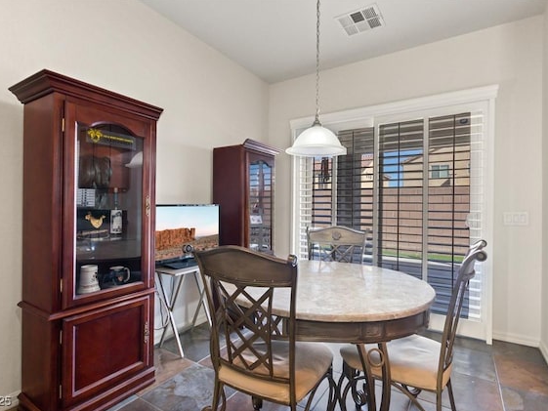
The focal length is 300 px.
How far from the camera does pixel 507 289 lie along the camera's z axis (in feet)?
9.29

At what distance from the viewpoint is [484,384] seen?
2.13 meters

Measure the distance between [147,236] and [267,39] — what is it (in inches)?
90.1

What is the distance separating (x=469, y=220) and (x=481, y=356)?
118 centimetres

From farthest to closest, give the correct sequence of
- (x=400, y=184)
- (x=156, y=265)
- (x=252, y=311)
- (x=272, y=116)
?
(x=272, y=116) > (x=400, y=184) > (x=156, y=265) > (x=252, y=311)

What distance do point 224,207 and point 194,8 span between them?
1815 mm

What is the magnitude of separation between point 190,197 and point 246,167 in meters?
0.63

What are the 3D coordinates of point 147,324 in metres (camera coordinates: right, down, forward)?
(-0.87, 0.81, 2.06)

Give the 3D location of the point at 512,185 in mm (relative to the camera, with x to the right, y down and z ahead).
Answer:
(2159, -178, 2803)

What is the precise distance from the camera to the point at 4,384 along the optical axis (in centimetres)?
177

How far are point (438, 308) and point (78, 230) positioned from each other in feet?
10.5

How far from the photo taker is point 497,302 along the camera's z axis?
2875mm

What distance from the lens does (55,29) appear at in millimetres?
1991

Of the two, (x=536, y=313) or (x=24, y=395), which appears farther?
(x=536, y=313)

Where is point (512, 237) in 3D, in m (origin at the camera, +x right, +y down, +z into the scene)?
(2.16, 0.29, 2.81)

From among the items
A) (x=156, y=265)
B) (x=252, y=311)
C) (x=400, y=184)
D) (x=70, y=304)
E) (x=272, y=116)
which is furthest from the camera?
(x=272, y=116)

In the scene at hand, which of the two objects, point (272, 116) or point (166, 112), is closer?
point (166, 112)

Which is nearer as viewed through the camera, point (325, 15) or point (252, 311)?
point (252, 311)

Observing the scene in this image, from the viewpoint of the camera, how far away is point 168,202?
109 inches

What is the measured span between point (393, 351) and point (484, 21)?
2989 millimetres

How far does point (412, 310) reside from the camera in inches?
54.3

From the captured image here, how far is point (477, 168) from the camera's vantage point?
9.55 ft

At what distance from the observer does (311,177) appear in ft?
12.8
